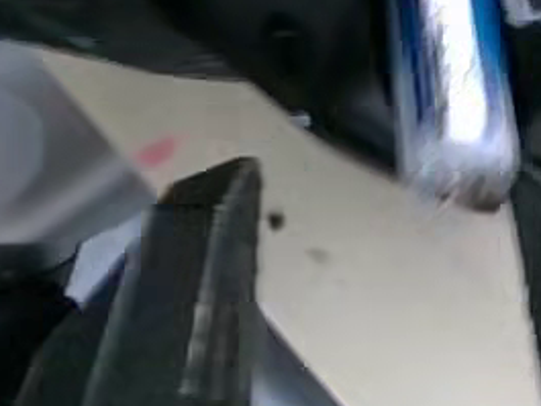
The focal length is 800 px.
Q1. How far away from the viewer does the battery at [441, 39] sit (cm)? Round it. Spell it out.
A1. nine centimetres

Q2. What's the spatial distance between the battery at [441, 39] and pixel [356, 376] (cm)? Round it. Spell it out.
A2. six centimetres

Q3. Pixel [325, 92] from pixel [50, 192], distance (cm)? Round it. Spell it out.
A3. twenty-three centimetres

Q4. Depth to pixel [456, 147], please. (Unit: cm) Round it. Spell it out.
A4. nine centimetres

Q5. Which object lies further away from the lens, pixel [37, 198] or pixel [90, 86]?
A5. pixel [37, 198]

Q6. the depth at pixel [325, 92] (cm)? Round it. Spell it out.
A6. eleven centimetres

Q7. Looking at this photo, what's the depth of pixel [356, 376] (cm)? Round it. Spell it out.
A7. thirteen centimetres

